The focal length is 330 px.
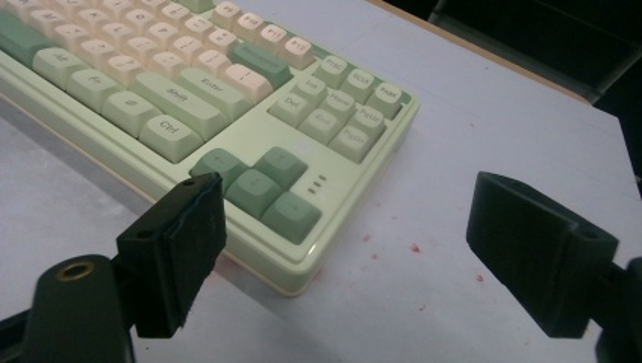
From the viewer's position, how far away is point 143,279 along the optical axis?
64 mm

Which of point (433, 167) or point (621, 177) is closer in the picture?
point (433, 167)

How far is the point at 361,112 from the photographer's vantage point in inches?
7.16

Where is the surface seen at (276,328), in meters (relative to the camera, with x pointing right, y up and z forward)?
(-0.018, -0.059, 0.132)

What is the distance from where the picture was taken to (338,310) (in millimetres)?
143

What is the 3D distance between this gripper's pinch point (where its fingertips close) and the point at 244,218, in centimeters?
4.6

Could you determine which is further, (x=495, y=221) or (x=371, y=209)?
(x=371, y=209)

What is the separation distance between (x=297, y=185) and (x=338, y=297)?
0.05 m

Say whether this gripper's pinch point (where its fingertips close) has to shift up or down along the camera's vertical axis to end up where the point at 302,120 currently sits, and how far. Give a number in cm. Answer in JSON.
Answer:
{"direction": "up", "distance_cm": 4.0}

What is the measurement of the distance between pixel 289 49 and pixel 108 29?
0.10 metres

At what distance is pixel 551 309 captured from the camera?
0.07 m

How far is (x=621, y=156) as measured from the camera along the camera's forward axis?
31.5 centimetres

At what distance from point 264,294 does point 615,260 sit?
0.23 m

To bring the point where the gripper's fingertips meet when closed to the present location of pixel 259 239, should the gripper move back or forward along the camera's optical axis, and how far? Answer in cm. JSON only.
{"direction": "forward", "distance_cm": 1.9}

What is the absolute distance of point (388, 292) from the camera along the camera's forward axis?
0.510 ft

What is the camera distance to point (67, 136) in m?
0.16

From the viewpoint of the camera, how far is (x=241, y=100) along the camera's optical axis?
0.17 m

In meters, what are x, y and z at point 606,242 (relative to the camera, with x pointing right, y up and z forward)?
(0.056, -0.012, 0.064)

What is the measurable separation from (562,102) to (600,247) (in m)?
0.38

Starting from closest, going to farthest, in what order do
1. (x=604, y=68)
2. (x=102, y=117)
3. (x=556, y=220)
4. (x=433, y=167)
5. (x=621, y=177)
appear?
(x=556, y=220) → (x=102, y=117) → (x=433, y=167) → (x=621, y=177) → (x=604, y=68)

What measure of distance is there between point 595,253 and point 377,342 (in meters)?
0.10

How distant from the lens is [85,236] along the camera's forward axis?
0.14 m

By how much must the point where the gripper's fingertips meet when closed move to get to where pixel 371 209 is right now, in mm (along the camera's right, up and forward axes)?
(20, -9, 74)

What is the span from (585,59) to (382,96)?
160.3 cm

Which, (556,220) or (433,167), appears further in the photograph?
(433,167)

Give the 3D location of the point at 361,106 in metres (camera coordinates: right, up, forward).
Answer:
(0.025, 0.045, 0.198)

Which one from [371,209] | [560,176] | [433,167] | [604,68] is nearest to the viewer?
[371,209]
